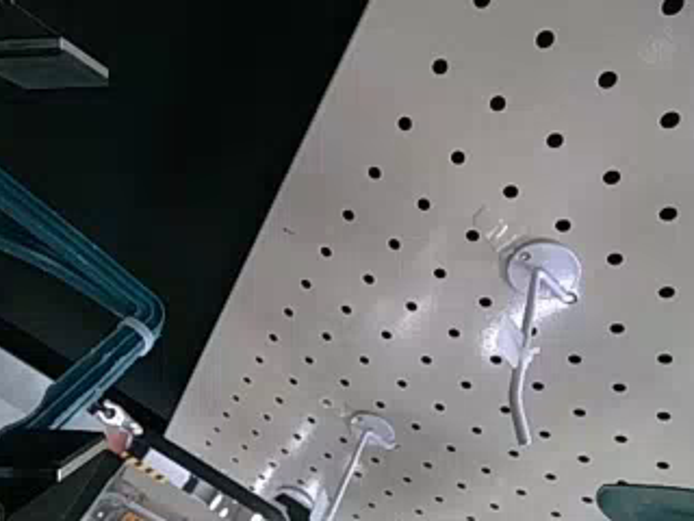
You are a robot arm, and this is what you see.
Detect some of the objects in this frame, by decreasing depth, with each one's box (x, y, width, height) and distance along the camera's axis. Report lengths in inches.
- white metal hook: [325, 412, 70, 109], 13.2 in
- white metal hook: [505, 241, 76, 204], 8.9 in

